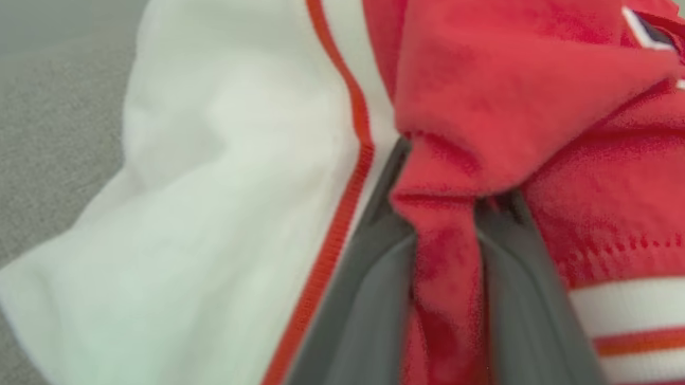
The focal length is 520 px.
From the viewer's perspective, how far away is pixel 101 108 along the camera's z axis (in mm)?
281

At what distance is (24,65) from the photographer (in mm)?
308

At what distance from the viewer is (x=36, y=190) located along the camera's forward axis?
24.6 centimetres

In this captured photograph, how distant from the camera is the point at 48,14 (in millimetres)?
601
